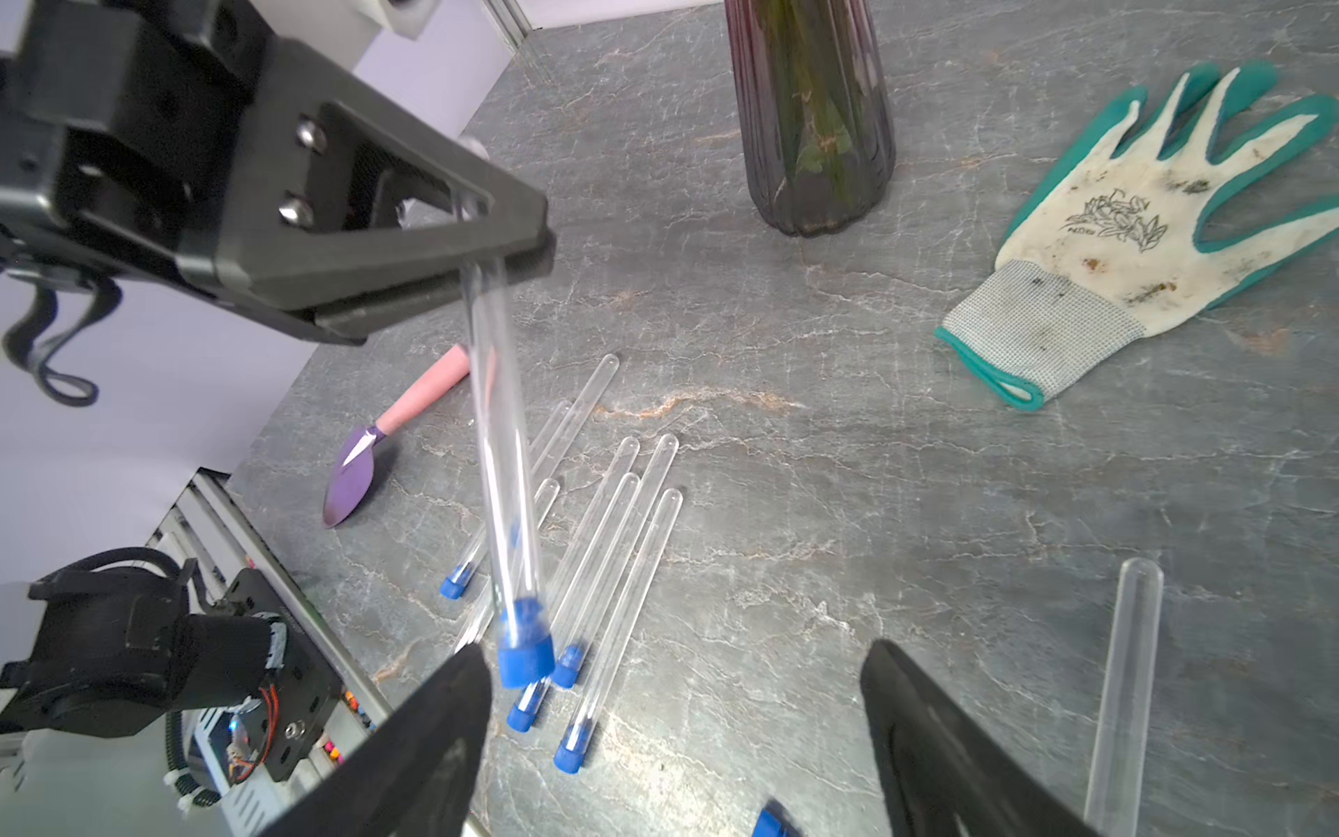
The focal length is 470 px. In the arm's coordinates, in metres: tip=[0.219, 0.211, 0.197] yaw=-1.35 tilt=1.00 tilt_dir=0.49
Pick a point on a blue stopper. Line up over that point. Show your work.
Blue stopper: at (569, 759)
Spot straight below the gripper: (811, 673)
Error right in the image ≈ -0.138 m
Error up in the image ≈ -0.042 m
Image right, in the arm's axes = (cos(yaw), sin(yaw)) = (cos(-1.35), sin(-1.35)) = (0.219, -0.976)
Image up, in the arm's axes = (-sin(yaw), cos(yaw)) = (0.976, 0.219)
Move = error right * image right + error up * image up = -0.138 * (0.219, -0.976) + (-0.042) * (0.976, 0.219) = (-0.071, 0.125) m
New position = tip + move = (0.219, 0.211) + (-0.071, 0.125) = (0.148, 0.336) m
Length of the move = sqrt((-0.071)^2 + 0.125^2) = 0.144 m
Already lined up (within 0.02 m)? 0.144 >= 0.02, so no
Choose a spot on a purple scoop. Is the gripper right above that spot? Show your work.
Purple scoop: at (351, 478)
Spot straight below the gripper: (811, 673)
Error right in the image ≈ -0.389 m
Error up in the image ≈ 0.144 m
Image right, in the arm's axes = (cos(yaw), sin(yaw)) = (cos(-1.35), sin(-1.35)) = (0.219, -0.976)
Image up, in the arm's axes = (-sin(yaw), cos(yaw)) = (0.976, 0.219)
Move = error right * image right + error up * image up = -0.389 * (0.219, -0.976) + 0.144 * (0.976, 0.219) = (0.055, 0.411) m
New position = tip + move = (0.219, 0.211) + (0.055, 0.411) = (0.274, 0.622) m
Length of the move = sqrt(0.055^2 + 0.411^2) = 0.415 m
Lined up (within 0.02 m)? 0.415 >= 0.02, so no
